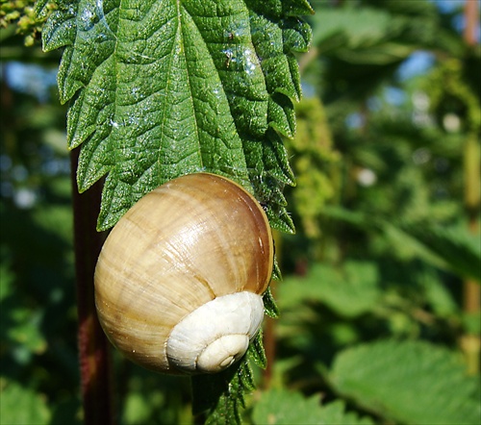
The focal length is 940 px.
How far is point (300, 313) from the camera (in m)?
0.313
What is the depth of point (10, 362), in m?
0.260
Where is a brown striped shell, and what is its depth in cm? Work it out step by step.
Pixel: (186, 275)
Opposite edges: (149, 367), (224, 179)
Apparent size = sqrt((224 - 149)^2 + (367 - 179)^2) = 202 px
True size ≈ 3.5 cm
Distance = focal length * true size / apparent size = 940 * 3.5 / 202 = 16.3 cm
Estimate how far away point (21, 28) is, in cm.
17.0
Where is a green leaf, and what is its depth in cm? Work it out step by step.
Pixel: (335, 287)
Opposite edges: (279, 289), (378, 286)
Apparent size = sqrt((378 - 279)^2 + (289 - 286)^2) = 99 px
True size ≈ 3.3 cm
Distance = focal length * true size / apparent size = 940 * 3.3 / 99 = 31.3 cm
